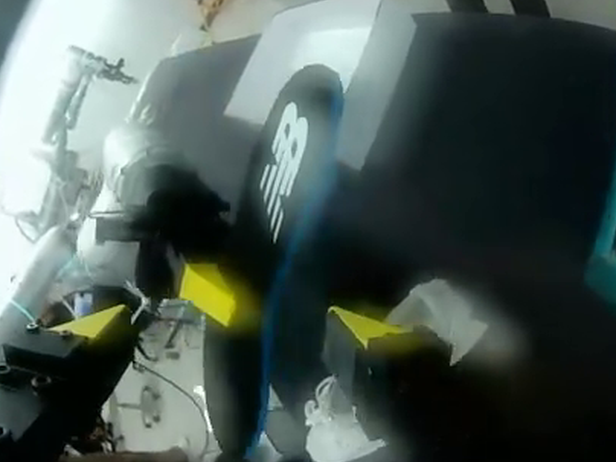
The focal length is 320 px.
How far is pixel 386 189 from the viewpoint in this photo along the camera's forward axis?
1.534 feet

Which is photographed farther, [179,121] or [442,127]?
[179,121]

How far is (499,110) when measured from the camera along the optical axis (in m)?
0.352

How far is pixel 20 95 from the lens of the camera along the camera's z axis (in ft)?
8.691

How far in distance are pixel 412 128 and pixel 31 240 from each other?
2.044 m

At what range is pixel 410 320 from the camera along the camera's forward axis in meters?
0.319

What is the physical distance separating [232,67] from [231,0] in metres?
4.123

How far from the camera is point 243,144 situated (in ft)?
2.653

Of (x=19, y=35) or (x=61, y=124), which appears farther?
(x=19, y=35)

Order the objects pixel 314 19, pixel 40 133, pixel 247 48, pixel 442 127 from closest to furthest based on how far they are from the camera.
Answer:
pixel 442 127
pixel 314 19
pixel 247 48
pixel 40 133

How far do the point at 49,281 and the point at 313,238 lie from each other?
0.570 meters

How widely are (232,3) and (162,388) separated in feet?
15.971

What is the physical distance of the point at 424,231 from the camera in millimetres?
410

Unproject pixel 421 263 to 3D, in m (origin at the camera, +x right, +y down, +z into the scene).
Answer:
(0.150, 0.044, 0.403)

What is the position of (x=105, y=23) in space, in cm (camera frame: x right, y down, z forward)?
(-254.2, -274.7, 296.9)

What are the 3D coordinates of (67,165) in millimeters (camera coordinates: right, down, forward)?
(-1158, -302, 1228)

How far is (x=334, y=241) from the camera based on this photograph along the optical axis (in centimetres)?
51.8

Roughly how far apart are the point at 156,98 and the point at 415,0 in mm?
1810

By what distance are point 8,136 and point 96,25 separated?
1.988 m

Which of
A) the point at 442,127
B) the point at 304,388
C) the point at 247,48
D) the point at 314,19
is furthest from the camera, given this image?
the point at 247,48

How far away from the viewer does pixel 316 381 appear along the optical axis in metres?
0.463

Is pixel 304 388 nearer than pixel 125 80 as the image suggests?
Yes

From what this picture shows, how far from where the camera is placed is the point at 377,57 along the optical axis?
439mm
